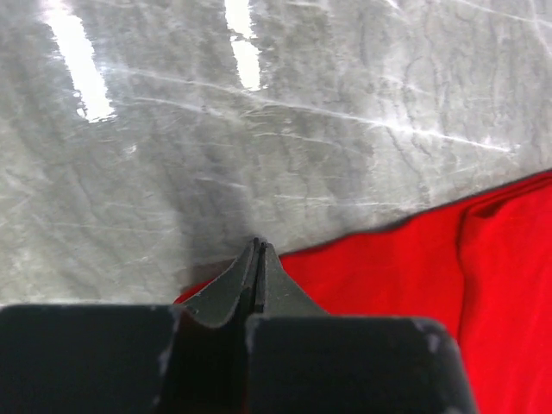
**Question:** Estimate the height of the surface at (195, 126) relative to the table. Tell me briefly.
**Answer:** Relative to the table, the height of the surface at (195, 126) is 0.0 cm.

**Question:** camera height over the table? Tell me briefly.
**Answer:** The lens's height over the table is 13.0 cm.

